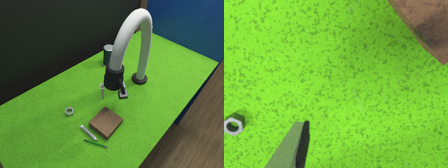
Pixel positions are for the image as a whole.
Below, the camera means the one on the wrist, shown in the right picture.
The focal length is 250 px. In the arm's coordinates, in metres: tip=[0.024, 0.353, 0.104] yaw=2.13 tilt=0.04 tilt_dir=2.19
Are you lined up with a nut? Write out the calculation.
Nut: pixel (232, 128)
Where the gripper would land: (374, 63)
Offset right in the image: about -0.098 m
Offset up in the image: about -0.049 m
Image right, in the arm's axes = (cos(yaw), sin(yaw)) = (cos(2.13), sin(2.13)) = (-0.531, 0.848)
Image up, in the arm's axes = (-sin(yaw), cos(yaw)) = (-0.848, -0.531)
Move = offset right * image right + offset up * image up = -0.098 * (-0.531, 0.848) + (-0.049) * (-0.848, -0.531) = (0.094, -0.057) m
Target = tip + move = (0.024, 0.353) + (0.094, -0.057) = (0.118, 0.296) m
Distance to move = sqrt(0.094^2 + (-0.057)^2) = 0.110 m
Lined up (within 0.02 m)? 0.110 >= 0.02, so no
